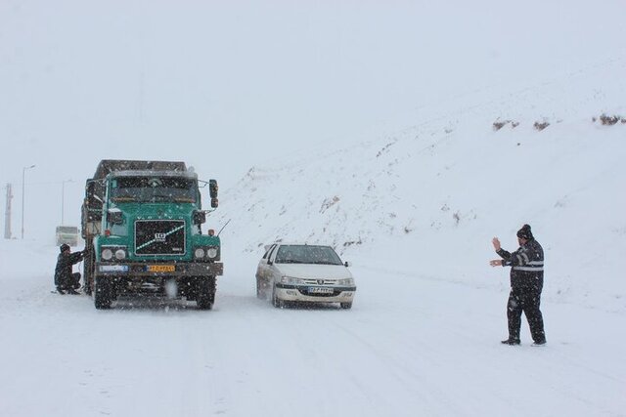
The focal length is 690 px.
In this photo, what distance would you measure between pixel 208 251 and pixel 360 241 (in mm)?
16803

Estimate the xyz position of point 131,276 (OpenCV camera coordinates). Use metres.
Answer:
(-3.61, 1.36, 13.68)

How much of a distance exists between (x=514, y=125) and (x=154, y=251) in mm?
21345

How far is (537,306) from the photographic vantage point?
32.8ft

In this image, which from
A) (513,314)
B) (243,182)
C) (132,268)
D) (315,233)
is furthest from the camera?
(243,182)

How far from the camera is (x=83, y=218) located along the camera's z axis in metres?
18.4

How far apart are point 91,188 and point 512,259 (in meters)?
9.75

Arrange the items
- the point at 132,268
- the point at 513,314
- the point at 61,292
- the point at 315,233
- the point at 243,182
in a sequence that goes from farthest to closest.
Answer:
the point at 243,182 → the point at 315,233 → the point at 61,292 → the point at 132,268 → the point at 513,314

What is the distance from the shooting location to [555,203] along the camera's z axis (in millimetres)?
21609

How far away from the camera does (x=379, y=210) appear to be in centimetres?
3234

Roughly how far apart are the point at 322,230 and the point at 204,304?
21.5 meters

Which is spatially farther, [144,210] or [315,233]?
[315,233]

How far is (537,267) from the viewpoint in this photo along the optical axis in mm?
10039

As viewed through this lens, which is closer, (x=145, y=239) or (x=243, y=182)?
(x=145, y=239)

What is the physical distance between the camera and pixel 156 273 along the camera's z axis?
1355cm

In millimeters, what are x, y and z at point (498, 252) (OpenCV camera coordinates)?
(2682, 637, 9961)

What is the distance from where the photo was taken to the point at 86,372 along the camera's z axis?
25.1 ft

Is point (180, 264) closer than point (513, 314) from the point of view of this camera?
No

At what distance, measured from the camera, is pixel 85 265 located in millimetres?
17984

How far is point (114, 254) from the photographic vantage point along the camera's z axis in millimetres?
13617

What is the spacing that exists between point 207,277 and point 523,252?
6.64m

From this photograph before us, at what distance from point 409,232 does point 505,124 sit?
8.04m

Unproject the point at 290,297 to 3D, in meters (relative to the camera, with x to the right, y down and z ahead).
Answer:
(-0.48, 1.84, 14.27)
